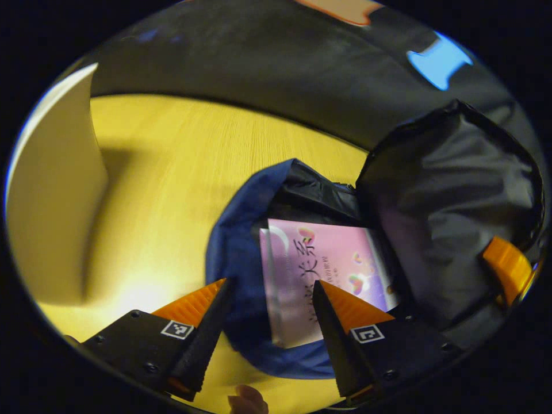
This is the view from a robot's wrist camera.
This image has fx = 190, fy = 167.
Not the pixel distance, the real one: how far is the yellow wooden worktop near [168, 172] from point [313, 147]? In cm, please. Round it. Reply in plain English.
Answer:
Estimated: 31cm.
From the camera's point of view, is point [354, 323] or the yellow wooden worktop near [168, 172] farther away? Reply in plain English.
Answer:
It's the yellow wooden worktop near [168, 172].
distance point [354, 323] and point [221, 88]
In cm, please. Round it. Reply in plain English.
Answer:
Straight line: 41cm.
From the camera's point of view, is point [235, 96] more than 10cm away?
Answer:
yes
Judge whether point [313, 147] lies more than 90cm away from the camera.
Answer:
no
